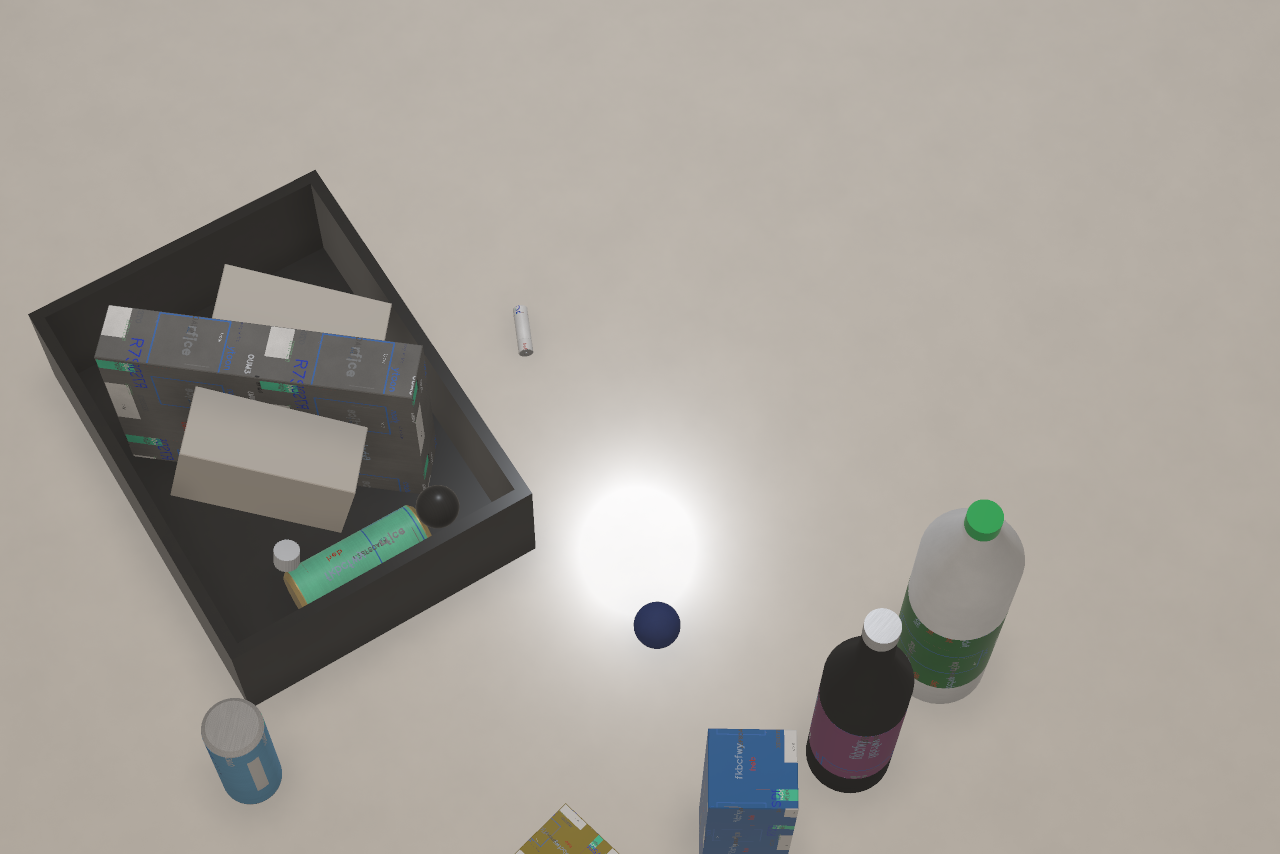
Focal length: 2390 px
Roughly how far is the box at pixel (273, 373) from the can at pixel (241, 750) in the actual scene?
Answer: 0.33 meters.
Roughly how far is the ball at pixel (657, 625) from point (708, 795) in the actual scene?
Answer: 0.27 meters.
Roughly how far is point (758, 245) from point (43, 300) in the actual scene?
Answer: 0.71 meters.
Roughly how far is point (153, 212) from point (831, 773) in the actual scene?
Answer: 0.88 meters.
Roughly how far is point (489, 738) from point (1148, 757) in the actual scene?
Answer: 0.59 meters.
